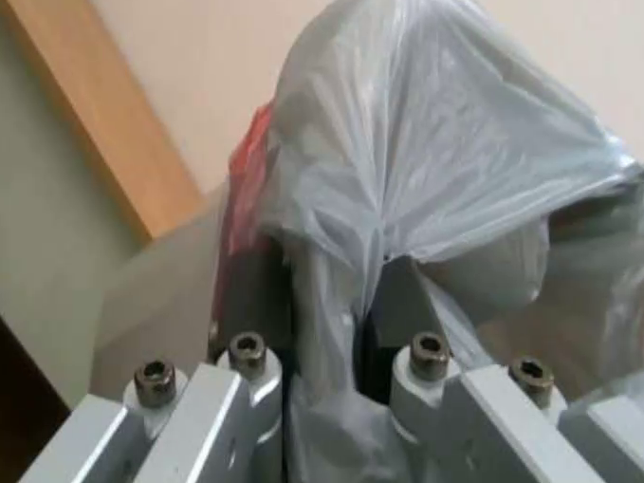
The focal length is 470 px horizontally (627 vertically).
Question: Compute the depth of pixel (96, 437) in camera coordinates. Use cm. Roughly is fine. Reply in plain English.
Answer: 7 centimetres or so.

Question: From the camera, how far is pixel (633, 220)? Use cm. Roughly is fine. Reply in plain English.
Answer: Maybe 16 centimetres.

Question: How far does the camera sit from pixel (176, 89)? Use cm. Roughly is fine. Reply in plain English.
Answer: About 71 centimetres.

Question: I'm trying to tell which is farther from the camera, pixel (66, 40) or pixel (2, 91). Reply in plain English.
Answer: I'd go with pixel (66, 40).

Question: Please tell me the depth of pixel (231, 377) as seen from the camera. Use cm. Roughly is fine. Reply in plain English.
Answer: 8 centimetres, roughly.

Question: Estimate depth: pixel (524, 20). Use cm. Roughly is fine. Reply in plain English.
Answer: Its depth is about 81 centimetres.

